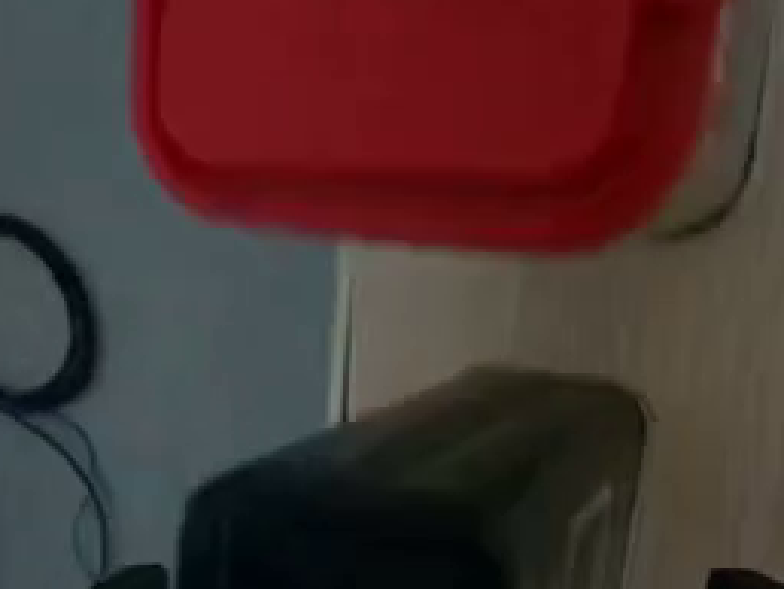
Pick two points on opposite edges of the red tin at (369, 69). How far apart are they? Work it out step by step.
Real size ≈ 4.2 cm
Opposite edges: (132, 69), (712, 69)
Apparent size = 712 − 132 = 580 px
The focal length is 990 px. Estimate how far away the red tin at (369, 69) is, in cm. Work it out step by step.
Depth = focal length × real size ÷ apparent size = 990 × 4.2 ÷ 580 = 7.2 cm
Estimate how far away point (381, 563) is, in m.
0.08
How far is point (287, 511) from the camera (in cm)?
8.3
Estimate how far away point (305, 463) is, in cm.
9.0
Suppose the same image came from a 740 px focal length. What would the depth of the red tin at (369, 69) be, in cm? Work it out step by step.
Depth = focal length × real size ÷ apparent size = 740 × 4.2 ÷ 580 = 5.4 cm
